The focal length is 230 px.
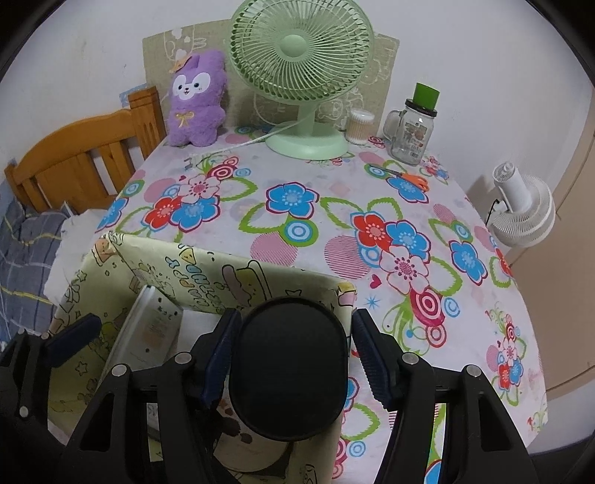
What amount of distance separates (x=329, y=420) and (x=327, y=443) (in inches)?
0.53

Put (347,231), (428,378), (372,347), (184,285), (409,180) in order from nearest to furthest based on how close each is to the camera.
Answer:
(428,378), (372,347), (184,285), (347,231), (409,180)

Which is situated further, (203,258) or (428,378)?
(203,258)

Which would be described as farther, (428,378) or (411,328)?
(411,328)

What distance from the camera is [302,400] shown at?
0.285 ft

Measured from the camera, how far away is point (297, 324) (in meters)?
0.109

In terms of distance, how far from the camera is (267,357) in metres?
0.099

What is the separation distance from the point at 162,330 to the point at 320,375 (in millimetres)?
146

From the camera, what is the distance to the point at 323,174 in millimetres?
373

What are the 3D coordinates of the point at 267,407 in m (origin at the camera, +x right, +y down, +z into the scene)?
(-0.012, 0.067, 0.085)

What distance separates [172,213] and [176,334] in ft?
0.626

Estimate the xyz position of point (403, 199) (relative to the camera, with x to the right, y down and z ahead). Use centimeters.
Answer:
(18.4, -9.5, 35.2)

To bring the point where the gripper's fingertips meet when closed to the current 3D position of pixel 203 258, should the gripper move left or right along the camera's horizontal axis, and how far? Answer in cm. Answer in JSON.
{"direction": "left", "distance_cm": 5.9}

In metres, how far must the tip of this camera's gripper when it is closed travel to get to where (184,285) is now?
0.090

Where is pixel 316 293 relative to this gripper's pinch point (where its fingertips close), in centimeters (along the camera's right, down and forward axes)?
(1.1, -1.3, 0.8)

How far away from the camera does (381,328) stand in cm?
21.4

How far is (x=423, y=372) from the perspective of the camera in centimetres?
6.5

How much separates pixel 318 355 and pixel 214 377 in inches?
1.91

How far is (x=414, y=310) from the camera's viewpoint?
22.9cm

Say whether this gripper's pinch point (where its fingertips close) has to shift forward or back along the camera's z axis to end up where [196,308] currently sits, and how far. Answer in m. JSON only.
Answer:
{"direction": "forward", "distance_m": 0.054}

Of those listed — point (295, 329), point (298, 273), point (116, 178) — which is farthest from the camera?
point (116, 178)

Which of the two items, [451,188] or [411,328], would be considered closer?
[411,328]

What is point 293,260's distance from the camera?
0.258 m

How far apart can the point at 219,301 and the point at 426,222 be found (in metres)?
0.323

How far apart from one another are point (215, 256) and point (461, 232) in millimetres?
386

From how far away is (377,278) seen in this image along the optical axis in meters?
0.252

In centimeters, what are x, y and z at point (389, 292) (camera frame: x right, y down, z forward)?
(10.6, 4.2, 24.2)
